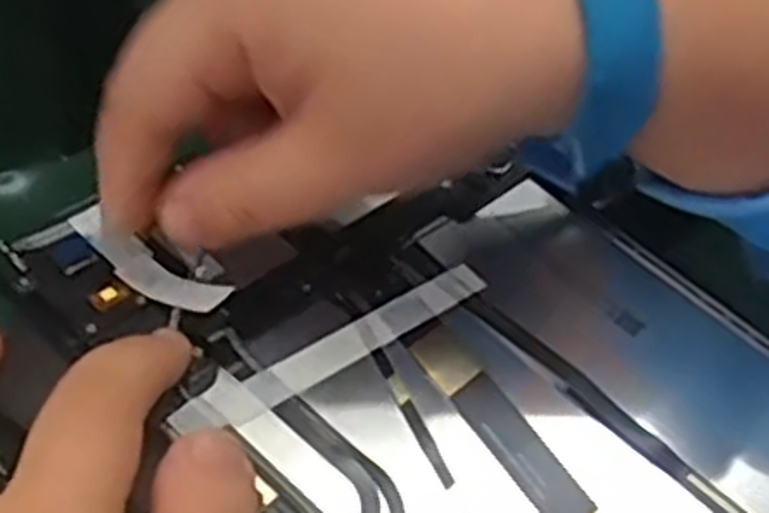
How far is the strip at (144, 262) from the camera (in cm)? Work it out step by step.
Edge pixels: (69, 221), (217, 308)
Actual size ≈ 4.3 cm
Size in the image = √((217 − 69)² + (308 − 221)²) = 172 px
Focal length ≈ 1000 px
Depth = focal length × actual size ÷ size in the image = 1000 × 4.3 ÷ 172 = 25.0 cm
